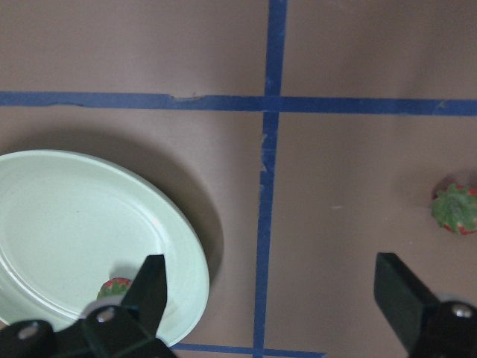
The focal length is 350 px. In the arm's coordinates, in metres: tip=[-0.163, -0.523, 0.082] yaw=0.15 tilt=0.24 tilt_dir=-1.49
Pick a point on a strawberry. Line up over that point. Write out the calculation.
Strawberry: at (455, 205)
Where the gripper would land: (265, 178)
Gap right in the image ≈ 0.115 m
Gap up in the image ≈ -0.006 m
Image right, in the arm's axes = (cos(yaw), sin(yaw)) = (cos(0.15), sin(0.15)) = (0.989, 0.149)
Image up, in the arm's axes = (-sin(yaw), cos(yaw)) = (-0.149, 0.989)
Move = gap right · image right + gap up · image up = 0.115 · (0.989, 0.149) + (-0.006) · (-0.149, 0.989) = (0.115, 0.011) m
Goal = tip + move = (-0.163, -0.523) + (0.115, 0.011) = (-0.048, -0.512) m
Distance to move = √(0.115² + 0.011²) = 0.116 m
Lined up before the move (within 0.02 m)? 0.116 ≥ 0.02, so no
